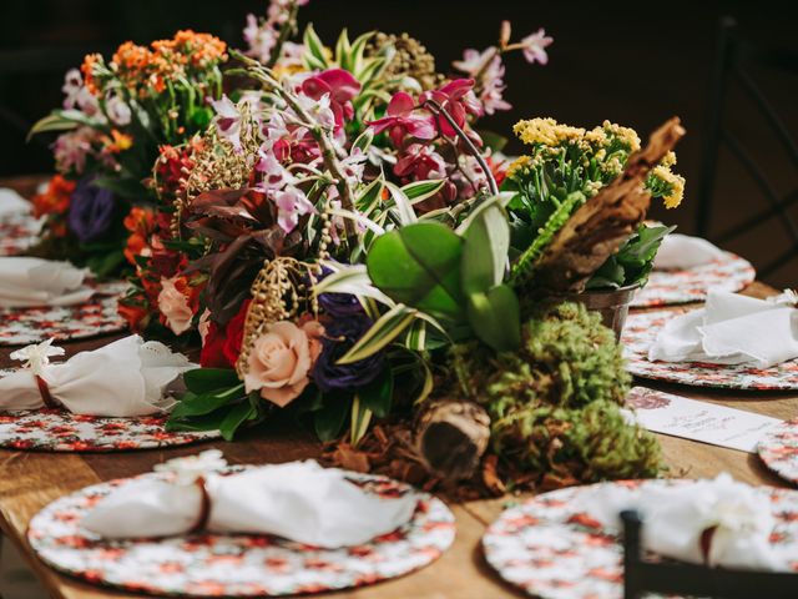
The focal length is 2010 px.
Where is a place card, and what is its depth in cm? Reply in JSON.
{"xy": [698, 419], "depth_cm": 199.0}
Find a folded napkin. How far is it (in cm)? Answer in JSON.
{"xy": [251, 504], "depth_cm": 168.7}
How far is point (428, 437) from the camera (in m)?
1.764
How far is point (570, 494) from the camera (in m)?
1.759
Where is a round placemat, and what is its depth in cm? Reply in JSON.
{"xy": [237, 552], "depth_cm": 167.2}
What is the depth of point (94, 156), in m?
2.766
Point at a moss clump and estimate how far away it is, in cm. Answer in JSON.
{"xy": [559, 401], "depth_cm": 182.4}
